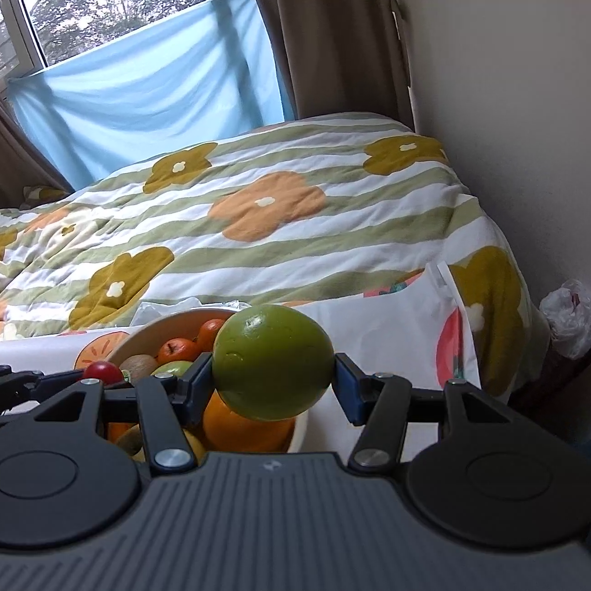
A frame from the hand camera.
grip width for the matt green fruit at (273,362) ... 1.8 inches
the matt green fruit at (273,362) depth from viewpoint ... 4.6 inches
